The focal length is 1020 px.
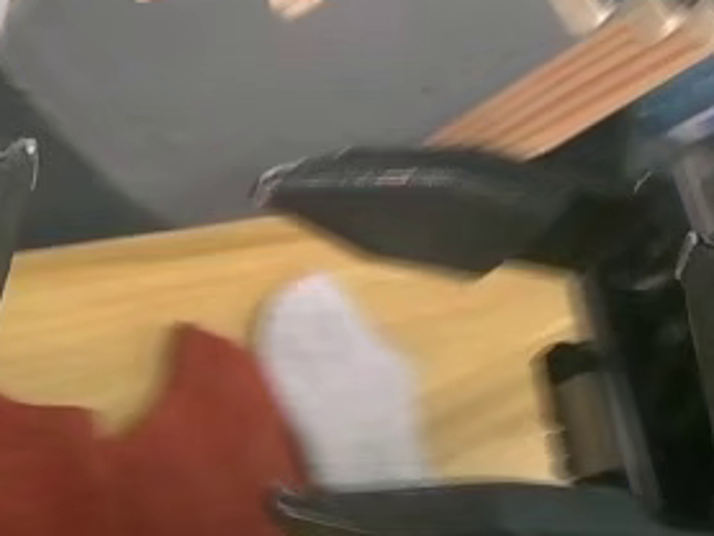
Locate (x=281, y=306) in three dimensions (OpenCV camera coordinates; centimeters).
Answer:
(-3.4, 1.6, 44.2)

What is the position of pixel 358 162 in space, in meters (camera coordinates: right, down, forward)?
(0.000, -0.018, 0.172)

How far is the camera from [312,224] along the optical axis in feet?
0.583

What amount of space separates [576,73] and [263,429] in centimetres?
29.0

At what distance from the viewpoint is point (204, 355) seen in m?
0.403

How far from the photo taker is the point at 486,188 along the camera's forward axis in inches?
6.85

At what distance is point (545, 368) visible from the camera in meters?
0.194

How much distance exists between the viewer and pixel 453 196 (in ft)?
0.570

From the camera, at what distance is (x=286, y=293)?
0.447 metres

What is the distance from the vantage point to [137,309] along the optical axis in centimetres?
39.5

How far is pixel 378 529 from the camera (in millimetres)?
146

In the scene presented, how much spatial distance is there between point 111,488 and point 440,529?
0.740 feet

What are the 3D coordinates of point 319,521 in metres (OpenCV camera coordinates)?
(-0.006, 0.036, 0.149)

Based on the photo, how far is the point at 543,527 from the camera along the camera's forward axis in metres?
0.145
